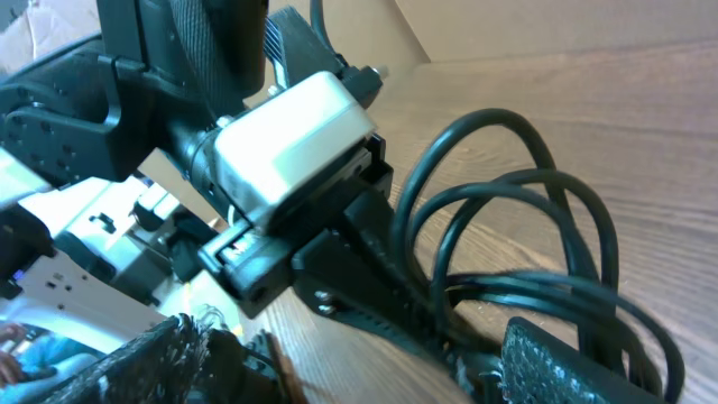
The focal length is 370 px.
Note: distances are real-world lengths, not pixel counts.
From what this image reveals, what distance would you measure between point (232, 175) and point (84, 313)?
0.377 metres

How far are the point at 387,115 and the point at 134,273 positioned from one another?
10.976ft

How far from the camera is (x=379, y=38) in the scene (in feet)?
3.359

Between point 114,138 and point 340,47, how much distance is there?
90.0cm

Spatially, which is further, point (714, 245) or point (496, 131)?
point (496, 131)

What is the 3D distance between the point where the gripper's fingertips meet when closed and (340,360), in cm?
46.0

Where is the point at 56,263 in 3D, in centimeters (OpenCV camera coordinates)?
(-30.1, 6.4, 36.3)

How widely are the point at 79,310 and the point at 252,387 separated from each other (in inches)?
9.35

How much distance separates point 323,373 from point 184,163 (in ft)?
1.378

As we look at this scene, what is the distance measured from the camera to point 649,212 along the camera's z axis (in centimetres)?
38.0

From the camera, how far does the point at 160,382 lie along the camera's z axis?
7.3 cm

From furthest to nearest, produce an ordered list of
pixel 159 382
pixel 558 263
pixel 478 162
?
pixel 478 162
pixel 558 263
pixel 159 382

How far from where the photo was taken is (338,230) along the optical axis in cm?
16.0

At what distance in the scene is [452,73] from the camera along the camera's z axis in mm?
901

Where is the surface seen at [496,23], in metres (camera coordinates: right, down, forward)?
(0.289, -0.364, 0.743)

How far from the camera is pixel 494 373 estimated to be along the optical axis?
0.134 meters

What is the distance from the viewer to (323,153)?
10.0cm

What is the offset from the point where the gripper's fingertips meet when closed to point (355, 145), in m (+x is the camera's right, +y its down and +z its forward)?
(0.000, -0.051, 0.015)

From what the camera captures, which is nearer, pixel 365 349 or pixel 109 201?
pixel 365 349

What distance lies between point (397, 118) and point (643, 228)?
627mm

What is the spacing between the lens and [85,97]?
0.185 metres

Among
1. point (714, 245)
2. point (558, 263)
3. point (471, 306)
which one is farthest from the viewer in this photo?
point (471, 306)

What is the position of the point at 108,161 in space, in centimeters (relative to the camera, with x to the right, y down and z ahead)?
(-12.8, -2.0, 18.7)

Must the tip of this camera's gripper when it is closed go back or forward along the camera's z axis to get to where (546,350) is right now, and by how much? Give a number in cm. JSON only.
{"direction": "back", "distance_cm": 2.1}

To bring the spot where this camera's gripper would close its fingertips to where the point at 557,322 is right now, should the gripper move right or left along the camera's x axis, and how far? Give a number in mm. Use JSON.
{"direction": "right", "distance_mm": 204}

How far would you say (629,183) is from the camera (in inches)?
16.33

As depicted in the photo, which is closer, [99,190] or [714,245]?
[714,245]
